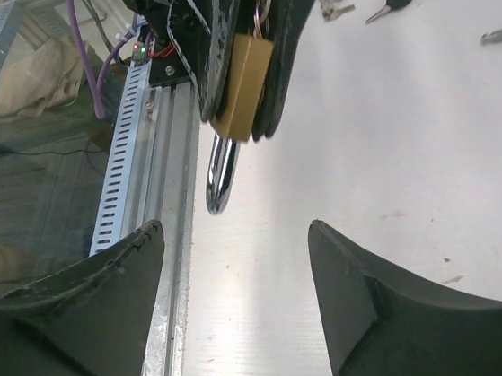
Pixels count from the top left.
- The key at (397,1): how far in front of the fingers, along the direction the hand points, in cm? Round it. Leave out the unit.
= 35
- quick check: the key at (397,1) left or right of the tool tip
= right
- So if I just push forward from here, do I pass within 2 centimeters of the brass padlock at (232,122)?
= no
